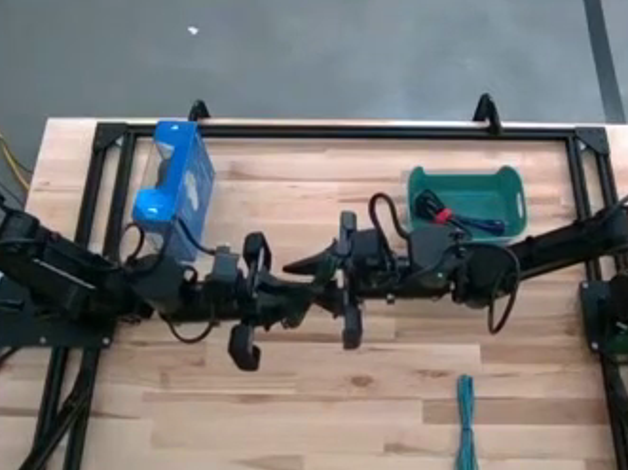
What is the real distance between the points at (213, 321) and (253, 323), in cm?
6.1
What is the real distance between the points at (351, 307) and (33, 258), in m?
0.384
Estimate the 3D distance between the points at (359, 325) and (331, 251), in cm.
11.3
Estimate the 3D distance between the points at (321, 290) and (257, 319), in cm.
9.8
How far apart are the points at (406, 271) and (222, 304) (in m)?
0.238
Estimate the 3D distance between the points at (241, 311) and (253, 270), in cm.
6.3
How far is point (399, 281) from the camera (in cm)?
75.3
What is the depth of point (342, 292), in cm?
75.4
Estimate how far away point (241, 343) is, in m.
0.735
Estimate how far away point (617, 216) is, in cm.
68.1
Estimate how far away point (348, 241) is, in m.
0.792
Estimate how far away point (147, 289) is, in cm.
72.7
